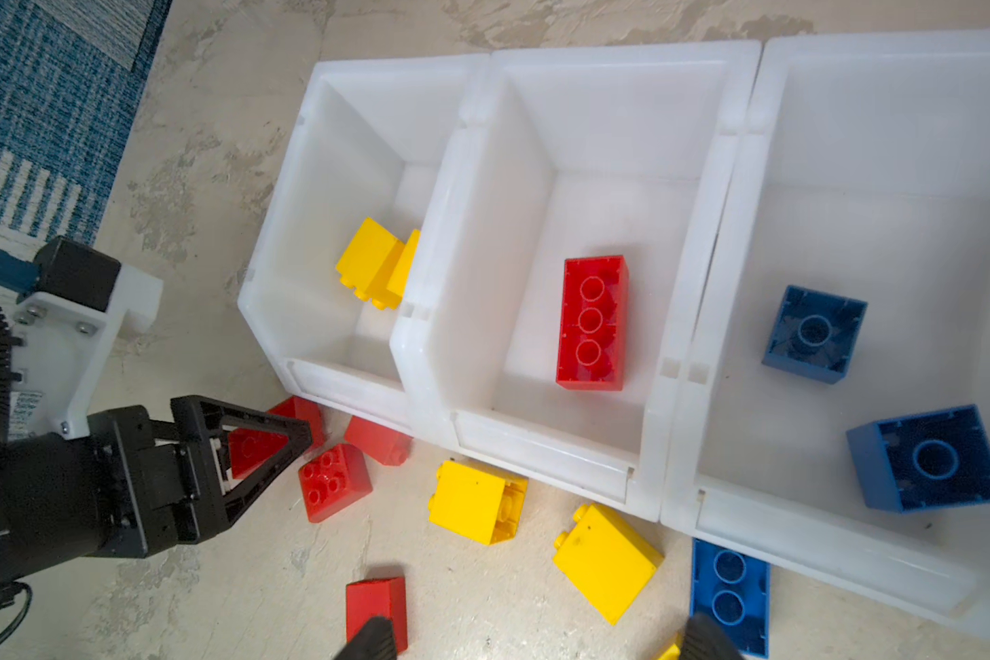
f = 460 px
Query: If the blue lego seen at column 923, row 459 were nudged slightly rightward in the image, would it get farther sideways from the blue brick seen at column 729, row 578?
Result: yes
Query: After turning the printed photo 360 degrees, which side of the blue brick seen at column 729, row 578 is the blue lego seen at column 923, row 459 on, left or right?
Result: right
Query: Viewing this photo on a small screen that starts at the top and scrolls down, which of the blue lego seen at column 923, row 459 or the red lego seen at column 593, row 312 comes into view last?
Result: the blue lego
